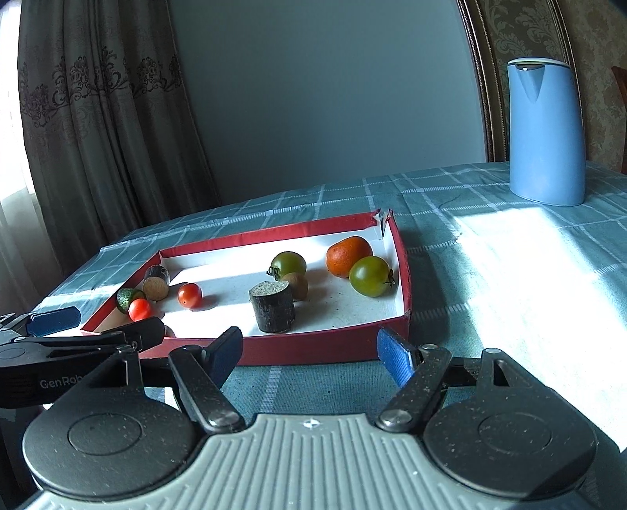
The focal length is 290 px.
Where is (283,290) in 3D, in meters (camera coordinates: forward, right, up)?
(0.230, -0.021, -0.023)

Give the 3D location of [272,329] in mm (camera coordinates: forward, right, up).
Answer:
(237, -31, -56)

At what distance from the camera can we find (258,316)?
0.24 m

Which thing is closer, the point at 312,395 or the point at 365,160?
the point at 312,395

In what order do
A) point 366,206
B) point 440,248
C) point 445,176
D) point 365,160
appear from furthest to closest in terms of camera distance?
point 365,160
point 445,176
point 366,206
point 440,248

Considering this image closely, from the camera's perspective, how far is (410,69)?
0.85 meters

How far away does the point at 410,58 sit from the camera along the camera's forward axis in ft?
2.73

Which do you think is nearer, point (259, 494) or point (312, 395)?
point (259, 494)

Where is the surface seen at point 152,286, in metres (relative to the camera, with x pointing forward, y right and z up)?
(0.317, -0.190, -0.030)

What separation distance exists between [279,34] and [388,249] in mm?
1136

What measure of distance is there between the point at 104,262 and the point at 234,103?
949 mm

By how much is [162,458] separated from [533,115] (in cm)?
52.0

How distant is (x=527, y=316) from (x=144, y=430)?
0.24 meters

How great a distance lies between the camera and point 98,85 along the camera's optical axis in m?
0.74

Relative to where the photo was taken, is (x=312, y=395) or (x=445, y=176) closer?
(x=312, y=395)

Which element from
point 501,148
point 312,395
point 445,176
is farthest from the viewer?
point 501,148

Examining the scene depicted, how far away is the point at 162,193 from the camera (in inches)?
43.83

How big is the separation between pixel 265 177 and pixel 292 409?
1.24m

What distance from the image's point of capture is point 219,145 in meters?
1.29

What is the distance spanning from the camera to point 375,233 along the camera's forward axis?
0.34m

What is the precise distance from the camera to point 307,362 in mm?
195

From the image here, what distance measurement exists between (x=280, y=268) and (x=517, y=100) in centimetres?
44.6

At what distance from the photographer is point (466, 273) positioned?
9.67 inches
